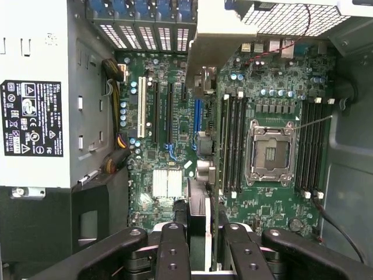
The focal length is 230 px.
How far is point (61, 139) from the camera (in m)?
0.20
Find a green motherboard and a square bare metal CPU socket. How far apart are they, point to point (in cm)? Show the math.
Green motherboard: pixel (274, 210), depth ~ 36.5 cm
Square bare metal CPU socket: pixel (271, 152), depth ~ 35.1 cm
Difference in the image plane ~ 9.3 cm
Depth difference = 36.5 - 35.1 = 1.4 cm
Straight-line distance = sqrt(difference in the image plane**2 + depth difference**2) = sqrt(9.3**2 + 1.4**2) = 9.4 cm
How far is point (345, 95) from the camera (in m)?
0.32
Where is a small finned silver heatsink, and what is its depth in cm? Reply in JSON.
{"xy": [167, 182], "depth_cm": 34.9}
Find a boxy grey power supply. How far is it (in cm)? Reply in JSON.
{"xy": [41, 94], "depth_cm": 19.2}
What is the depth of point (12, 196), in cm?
20.1
